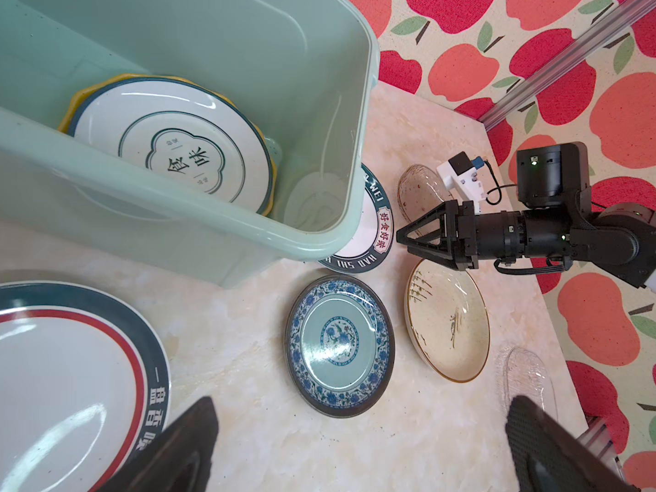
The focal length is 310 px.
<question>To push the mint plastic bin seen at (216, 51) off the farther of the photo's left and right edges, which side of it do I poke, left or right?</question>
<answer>Left</answer>
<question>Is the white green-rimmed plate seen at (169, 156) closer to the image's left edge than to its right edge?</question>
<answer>Yes</answer>
